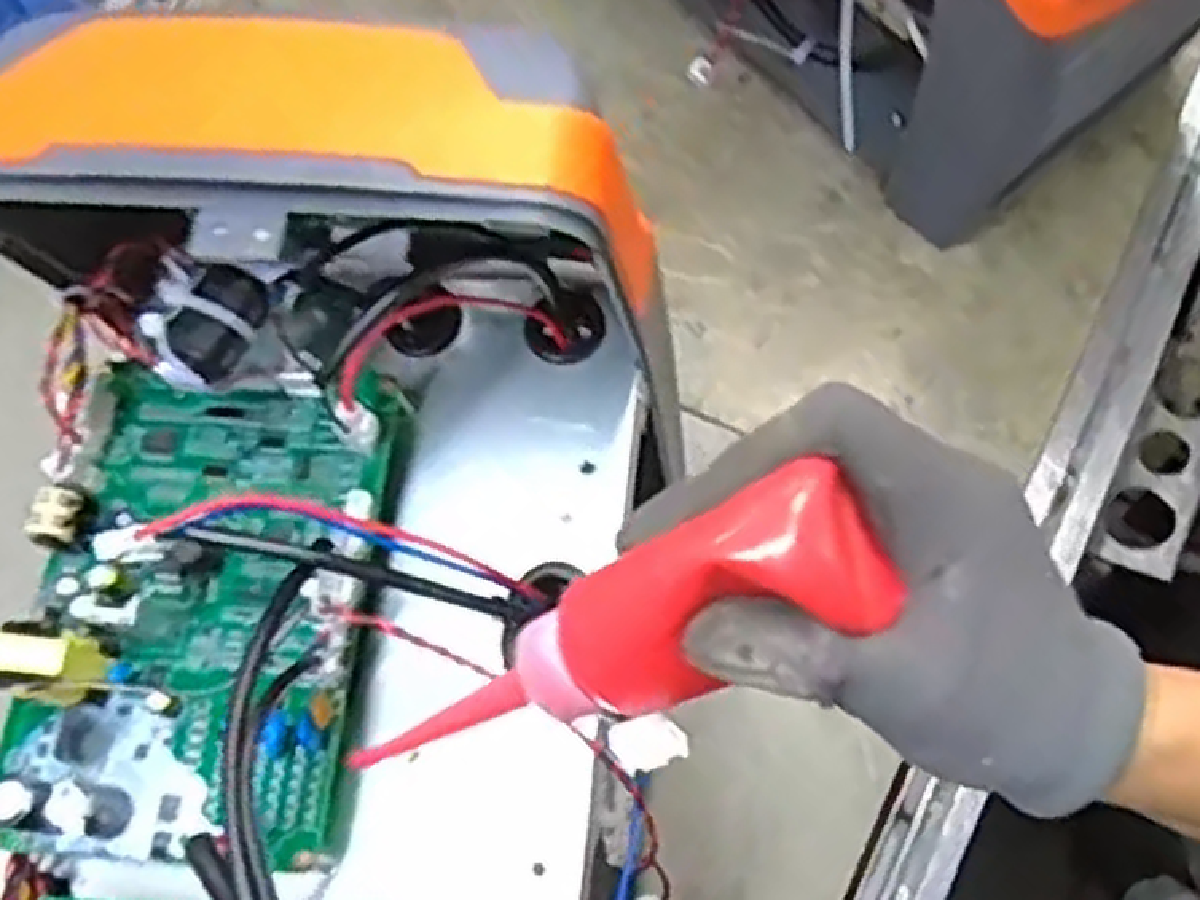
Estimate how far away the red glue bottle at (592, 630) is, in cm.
30.5
